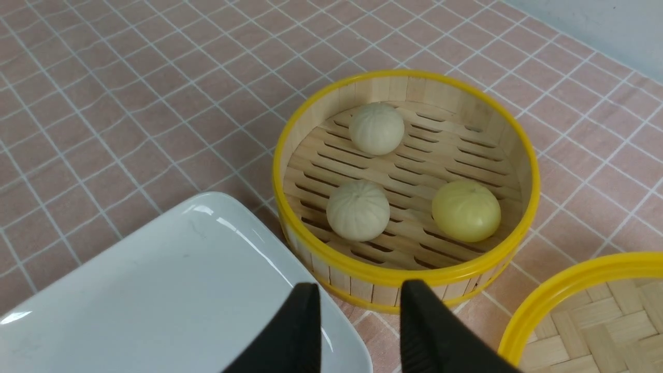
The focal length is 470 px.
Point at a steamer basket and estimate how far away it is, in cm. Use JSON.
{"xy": [466, 143], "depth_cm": 46.0}
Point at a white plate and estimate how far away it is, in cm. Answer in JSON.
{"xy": [167, 304], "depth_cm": 39.6}
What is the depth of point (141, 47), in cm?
60.9
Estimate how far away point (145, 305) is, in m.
0.396
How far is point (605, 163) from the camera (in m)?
0.478
